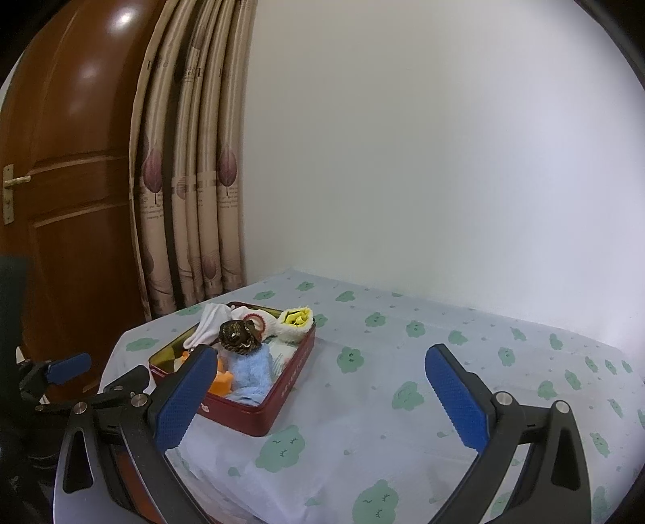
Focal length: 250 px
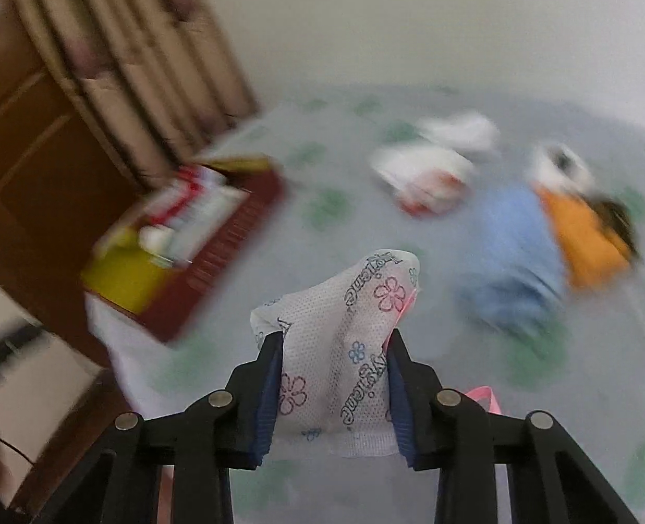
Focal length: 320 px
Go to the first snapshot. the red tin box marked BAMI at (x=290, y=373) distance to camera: 310 millimeters.
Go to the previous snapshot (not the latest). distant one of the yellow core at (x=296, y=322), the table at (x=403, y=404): The yellow core.
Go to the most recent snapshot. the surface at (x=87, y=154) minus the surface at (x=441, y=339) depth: 536 millimeters.
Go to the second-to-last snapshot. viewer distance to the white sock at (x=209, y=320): 330 millimeters.
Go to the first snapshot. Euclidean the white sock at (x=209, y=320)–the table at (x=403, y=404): 302 millimeters.
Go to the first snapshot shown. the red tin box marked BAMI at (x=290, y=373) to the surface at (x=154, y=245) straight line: 639 millimeters.
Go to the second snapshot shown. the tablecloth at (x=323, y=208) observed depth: 334 millimeters.
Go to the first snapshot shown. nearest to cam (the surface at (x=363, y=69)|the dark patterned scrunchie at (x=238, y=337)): The dark patterned scrunchie at (x=238, y=337).
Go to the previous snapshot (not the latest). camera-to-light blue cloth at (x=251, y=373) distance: 286 millimeters.
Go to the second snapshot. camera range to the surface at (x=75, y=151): 703 millimeters.
